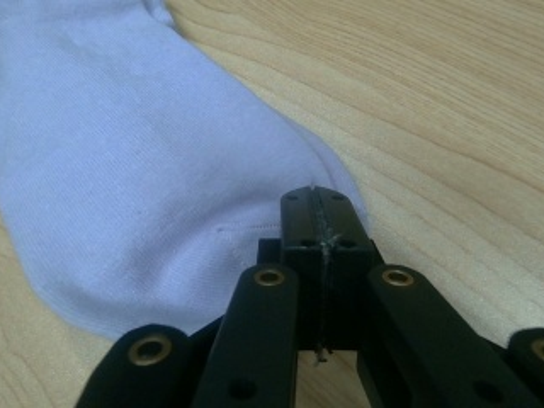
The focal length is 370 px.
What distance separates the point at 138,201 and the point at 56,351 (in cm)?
5.6

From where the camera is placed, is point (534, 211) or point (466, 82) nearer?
point (534, 211)

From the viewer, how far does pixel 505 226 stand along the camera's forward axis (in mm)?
110

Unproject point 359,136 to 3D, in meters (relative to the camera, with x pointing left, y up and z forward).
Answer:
(-0.030, 0.023, 0.127)

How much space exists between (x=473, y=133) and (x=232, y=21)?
0.105m

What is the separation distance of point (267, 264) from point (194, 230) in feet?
0.082

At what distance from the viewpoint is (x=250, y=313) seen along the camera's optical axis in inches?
2.42

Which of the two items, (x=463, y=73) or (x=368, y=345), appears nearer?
(x=368, y=345)

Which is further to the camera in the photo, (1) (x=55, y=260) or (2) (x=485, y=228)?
(2) (x=485, y=228)

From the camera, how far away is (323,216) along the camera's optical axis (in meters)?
0.084

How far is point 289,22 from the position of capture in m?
0.152

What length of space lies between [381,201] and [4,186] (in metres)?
0.107

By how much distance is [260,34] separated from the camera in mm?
150

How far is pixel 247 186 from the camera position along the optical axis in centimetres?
9.5

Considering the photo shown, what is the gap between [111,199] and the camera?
9.2 cm

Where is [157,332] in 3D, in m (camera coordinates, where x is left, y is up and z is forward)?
(0.019, -0.021, 0.061)

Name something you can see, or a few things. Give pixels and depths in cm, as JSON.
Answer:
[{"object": "sock", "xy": [126, 170], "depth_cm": 9.5}]

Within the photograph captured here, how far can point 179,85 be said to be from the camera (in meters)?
0.115
